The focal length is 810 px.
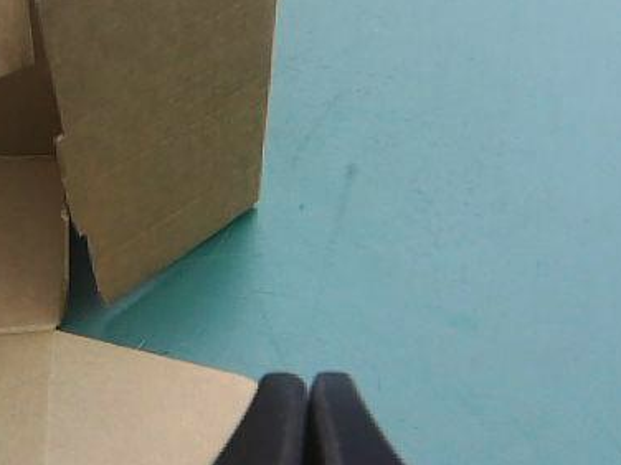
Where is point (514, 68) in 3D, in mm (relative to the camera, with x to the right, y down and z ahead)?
(126, -102, 505)

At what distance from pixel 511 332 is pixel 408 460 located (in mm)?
87

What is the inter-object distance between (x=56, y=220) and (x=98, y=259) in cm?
6.5

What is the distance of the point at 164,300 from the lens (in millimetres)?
396

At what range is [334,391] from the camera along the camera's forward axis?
11.1 centimetres

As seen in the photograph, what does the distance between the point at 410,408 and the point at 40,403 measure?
6.56 inches

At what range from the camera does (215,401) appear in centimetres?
37.0

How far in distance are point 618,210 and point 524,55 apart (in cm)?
11.8

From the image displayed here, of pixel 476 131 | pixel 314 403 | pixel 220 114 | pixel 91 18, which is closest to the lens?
pixel 314 403

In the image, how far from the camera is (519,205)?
45.2 cm

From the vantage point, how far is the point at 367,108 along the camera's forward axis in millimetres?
474

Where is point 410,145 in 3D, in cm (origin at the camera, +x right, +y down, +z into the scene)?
(5.7, -4.9, 46.4)

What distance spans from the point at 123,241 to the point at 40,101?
0.090 m

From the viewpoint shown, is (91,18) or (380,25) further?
(380,25)

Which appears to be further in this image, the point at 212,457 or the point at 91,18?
the point at 212,457

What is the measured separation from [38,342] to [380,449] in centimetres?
31.1

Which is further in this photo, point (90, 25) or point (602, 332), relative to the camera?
point (602, 332)

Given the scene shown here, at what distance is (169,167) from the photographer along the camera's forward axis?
1.136 feet

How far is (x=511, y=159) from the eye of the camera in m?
0.468

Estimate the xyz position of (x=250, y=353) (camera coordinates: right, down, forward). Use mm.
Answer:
(-29, 58, 387)

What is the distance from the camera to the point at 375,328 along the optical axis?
1.320ft

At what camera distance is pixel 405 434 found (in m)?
0.377

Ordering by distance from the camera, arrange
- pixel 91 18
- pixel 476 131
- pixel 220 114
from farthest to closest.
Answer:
pixel 476 131
pixel 220 114
pixel 91 18
